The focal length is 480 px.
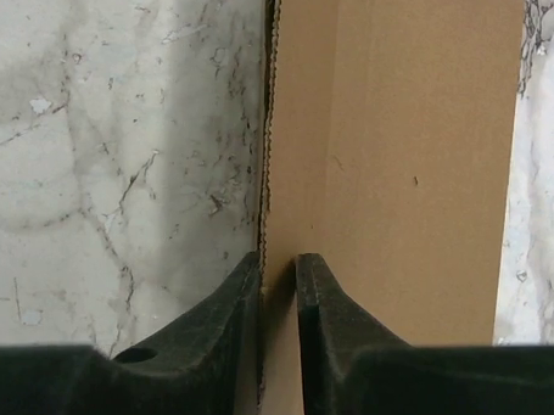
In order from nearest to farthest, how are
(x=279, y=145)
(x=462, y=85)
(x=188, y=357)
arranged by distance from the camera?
(x=188, y=357) → (x=279, y=145) → (x=462, y=85)

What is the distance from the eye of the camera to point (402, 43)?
17.3 cm

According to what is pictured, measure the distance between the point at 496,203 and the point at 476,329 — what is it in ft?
0.180

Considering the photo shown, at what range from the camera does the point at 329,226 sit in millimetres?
171

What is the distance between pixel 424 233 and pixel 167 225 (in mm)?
107

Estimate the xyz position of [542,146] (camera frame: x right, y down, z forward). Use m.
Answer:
(0.156, -0.036, 0.272)

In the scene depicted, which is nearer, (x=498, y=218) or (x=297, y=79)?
(x=297, y=79)

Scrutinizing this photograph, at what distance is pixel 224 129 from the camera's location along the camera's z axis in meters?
0.210

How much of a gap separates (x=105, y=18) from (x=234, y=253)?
110 mm

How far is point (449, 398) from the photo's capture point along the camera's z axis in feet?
0.103

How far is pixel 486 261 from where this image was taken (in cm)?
20.0

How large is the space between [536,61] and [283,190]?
210mm

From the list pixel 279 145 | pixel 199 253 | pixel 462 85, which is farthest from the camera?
pixel 199 253

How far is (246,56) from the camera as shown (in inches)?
8.23

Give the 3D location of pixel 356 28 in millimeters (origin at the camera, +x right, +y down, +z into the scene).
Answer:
(28, -63, 166)

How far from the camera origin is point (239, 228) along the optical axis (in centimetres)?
21.7

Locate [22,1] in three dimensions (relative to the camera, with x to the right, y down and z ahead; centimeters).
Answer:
(-9.4, -7.6, 18.0)

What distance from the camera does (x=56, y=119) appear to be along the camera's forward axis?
188 mm

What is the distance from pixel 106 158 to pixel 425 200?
0.128 meters

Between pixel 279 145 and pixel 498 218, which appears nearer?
pixel 279 145

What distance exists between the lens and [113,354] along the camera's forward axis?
8.10 inches

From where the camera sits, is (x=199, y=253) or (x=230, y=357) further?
(x=199, y=253)

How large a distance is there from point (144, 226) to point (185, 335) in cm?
12.7
